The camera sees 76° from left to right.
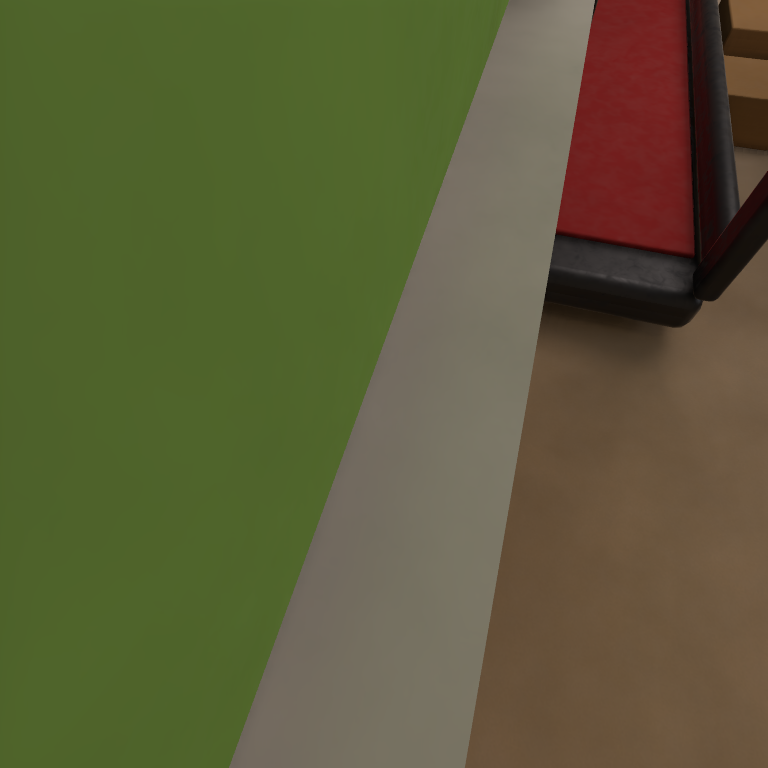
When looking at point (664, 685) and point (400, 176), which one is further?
point (664, 685)

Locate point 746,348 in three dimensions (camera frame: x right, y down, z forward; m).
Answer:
(1.017, -0.100, 1.376)

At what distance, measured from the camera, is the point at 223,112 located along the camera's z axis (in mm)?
104

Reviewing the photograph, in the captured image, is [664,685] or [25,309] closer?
[25,309]

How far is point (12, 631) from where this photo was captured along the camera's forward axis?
0.082 metres

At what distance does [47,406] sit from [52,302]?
17 millimetres

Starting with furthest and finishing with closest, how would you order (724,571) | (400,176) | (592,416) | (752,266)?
(752,266), (592,416), (724,571), (400,176)

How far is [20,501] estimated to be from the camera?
0.252 feet

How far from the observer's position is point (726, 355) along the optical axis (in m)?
1.365

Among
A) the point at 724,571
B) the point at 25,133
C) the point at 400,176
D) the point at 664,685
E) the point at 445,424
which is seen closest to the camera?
the point at 25,133

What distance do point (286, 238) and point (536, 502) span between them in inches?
44.66

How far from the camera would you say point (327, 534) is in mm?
333

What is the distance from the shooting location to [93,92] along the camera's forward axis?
0.237 ft

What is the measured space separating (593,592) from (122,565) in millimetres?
1154

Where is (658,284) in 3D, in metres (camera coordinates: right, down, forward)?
(0.710, -0.257, 1.269)

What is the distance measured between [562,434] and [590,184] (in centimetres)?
76.0

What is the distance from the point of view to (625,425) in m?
1.261

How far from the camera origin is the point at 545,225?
1.591ft

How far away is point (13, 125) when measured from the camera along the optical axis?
2.45 inches

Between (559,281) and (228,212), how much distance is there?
1320 millimetres

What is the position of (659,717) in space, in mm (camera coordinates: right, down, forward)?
(529, 640, 941)

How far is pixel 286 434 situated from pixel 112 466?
0.095 m

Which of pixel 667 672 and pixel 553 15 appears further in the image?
pixel 667 672
